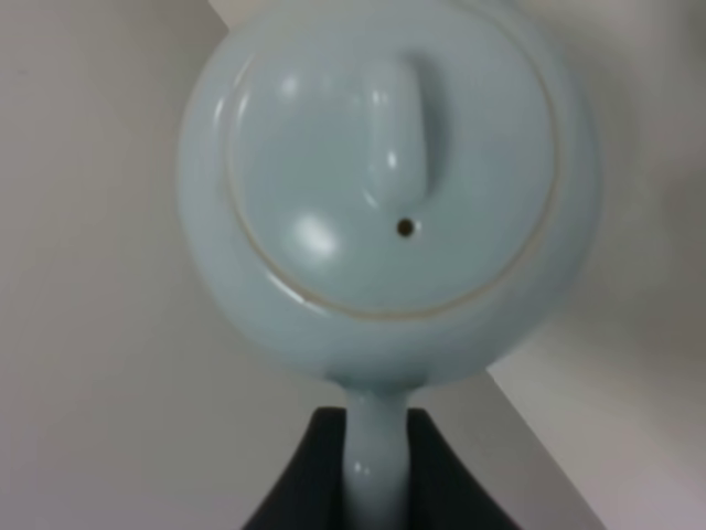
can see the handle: Yes
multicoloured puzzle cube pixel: No multicoloured puzzle cube in this image
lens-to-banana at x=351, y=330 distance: Banana not visible
